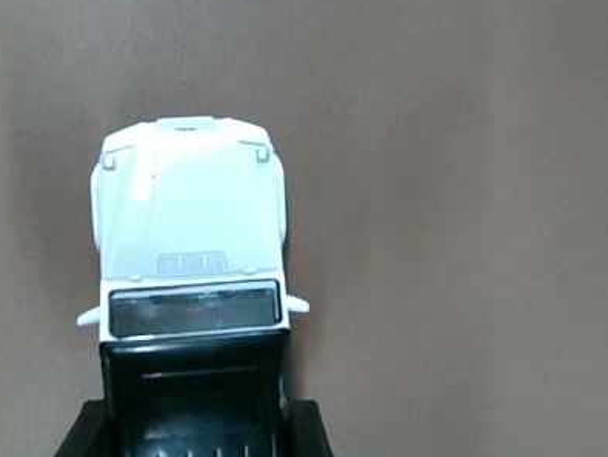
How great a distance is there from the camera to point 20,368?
17.3 centimetres

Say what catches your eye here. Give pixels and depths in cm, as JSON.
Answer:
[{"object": "jeep", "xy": [191, 237], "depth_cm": 14.2}]

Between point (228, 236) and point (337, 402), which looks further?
point (337, 402)

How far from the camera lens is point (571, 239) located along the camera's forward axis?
0.199 metres

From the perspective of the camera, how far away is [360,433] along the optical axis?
19.4cm

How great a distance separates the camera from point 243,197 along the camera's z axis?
14.7 cm

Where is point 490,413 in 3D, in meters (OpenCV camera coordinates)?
(0.059, 0.059, 0.200)

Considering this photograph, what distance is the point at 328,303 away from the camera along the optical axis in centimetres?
18.7

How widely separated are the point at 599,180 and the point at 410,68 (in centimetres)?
7.1

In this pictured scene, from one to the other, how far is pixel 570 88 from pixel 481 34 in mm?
33

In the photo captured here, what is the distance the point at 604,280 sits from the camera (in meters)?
0.202

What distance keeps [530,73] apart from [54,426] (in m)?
0.182

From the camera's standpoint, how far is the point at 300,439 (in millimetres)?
139

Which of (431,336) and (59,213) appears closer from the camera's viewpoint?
(59,213)

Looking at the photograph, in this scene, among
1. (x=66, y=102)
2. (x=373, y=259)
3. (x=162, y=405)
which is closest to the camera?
(x=162, y=405)

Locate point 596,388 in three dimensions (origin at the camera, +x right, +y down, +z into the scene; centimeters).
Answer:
(9.4, 5.2, 20.5)

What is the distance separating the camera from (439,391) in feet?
0.644

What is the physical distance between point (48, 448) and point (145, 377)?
72 millimetres
